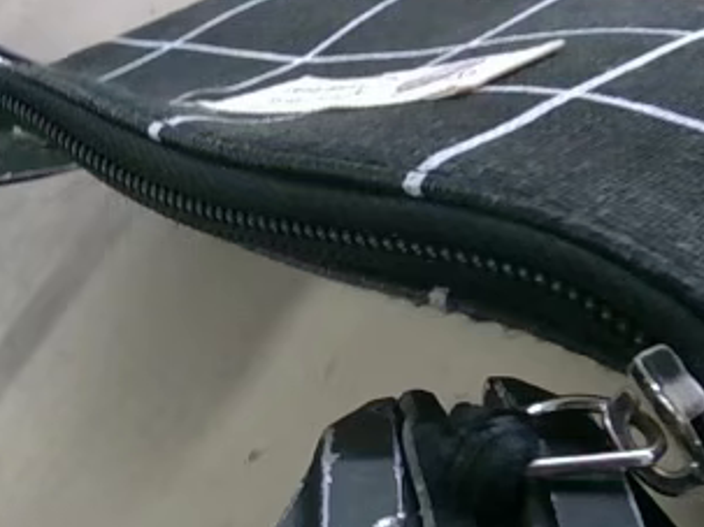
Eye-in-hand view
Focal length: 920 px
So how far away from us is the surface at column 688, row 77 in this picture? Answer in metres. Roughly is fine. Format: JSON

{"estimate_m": 0.11}

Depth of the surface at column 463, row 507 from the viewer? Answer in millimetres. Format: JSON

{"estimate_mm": 72}

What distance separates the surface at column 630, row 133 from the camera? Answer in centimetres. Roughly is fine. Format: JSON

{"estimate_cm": 10}

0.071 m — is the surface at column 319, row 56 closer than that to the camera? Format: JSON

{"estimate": false}

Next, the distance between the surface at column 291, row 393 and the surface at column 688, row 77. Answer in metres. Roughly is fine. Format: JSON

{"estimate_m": 0.09}

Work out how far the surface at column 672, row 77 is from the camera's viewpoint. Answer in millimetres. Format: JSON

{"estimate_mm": 111}

